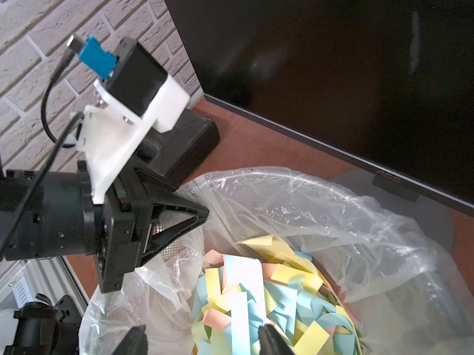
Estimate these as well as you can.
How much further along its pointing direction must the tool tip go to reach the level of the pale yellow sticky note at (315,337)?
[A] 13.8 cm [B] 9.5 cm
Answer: B
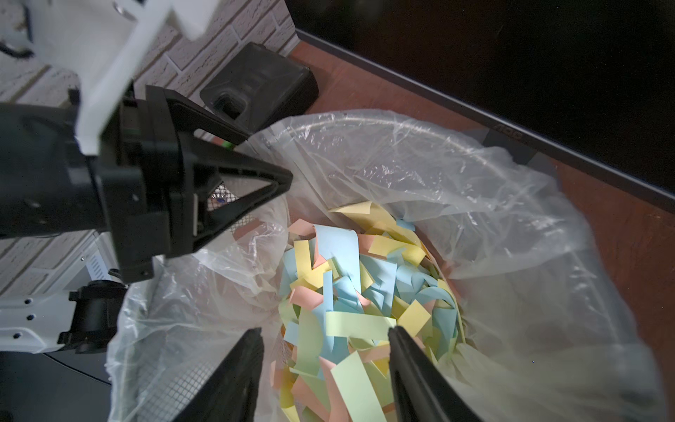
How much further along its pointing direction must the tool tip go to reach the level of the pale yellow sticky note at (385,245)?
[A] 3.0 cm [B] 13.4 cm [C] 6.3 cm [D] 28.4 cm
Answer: B
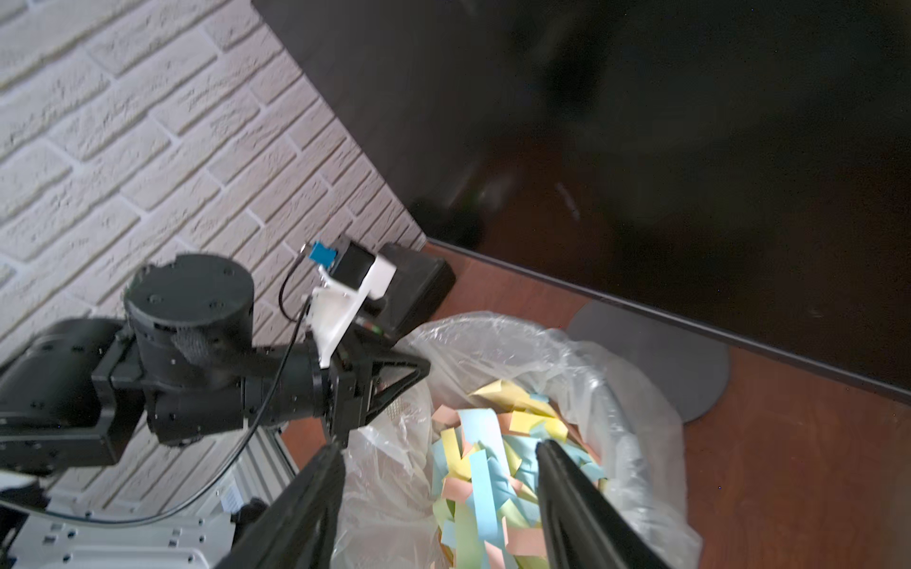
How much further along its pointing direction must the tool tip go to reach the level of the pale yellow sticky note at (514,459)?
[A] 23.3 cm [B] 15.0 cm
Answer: B
